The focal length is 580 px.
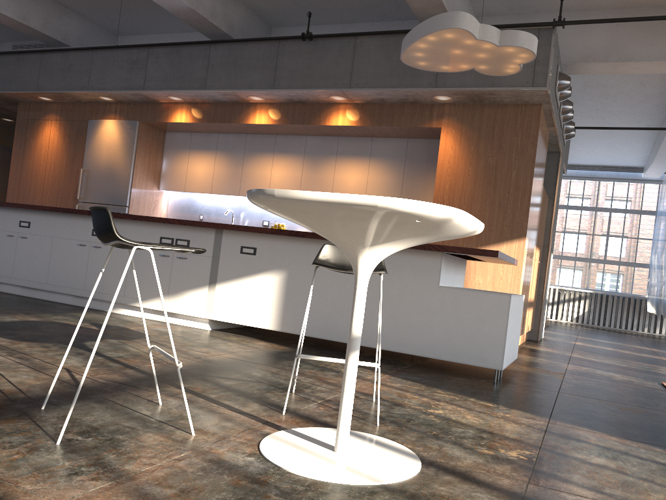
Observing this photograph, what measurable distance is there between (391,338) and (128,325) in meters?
2.26

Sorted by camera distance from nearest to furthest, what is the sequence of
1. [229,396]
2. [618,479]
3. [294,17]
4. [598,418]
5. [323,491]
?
[323,491]
[618,479]
[229,396]
[598,418]
[294,17]

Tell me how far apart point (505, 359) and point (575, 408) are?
27.8 inches

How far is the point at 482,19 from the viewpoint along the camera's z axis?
706 cm

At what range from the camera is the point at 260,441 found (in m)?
2.24

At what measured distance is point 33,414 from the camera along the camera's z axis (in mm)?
2240

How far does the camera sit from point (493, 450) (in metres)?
2.51

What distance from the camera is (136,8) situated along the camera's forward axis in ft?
26.5

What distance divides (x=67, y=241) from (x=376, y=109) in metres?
3.72

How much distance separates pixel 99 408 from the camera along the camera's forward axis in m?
2.42

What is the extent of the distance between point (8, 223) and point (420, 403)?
5.17m

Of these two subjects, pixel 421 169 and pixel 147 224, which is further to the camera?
pixel 421 169

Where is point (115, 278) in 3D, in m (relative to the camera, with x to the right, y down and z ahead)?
(-2.34, 0.16, 5.57)

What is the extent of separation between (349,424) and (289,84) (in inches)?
214

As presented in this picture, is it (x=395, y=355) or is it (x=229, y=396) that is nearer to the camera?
(x=229, y=396)

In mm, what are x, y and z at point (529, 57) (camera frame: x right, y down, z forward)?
(1452, -1728, 4860)

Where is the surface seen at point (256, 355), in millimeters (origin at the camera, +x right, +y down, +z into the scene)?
(-730, 674, 4168)

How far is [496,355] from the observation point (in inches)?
165

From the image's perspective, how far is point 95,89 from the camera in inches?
315

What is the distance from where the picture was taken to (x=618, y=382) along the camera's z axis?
5.03 metres

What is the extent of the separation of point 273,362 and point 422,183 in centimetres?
391

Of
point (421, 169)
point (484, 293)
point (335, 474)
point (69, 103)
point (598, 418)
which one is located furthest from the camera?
point (69, 103)
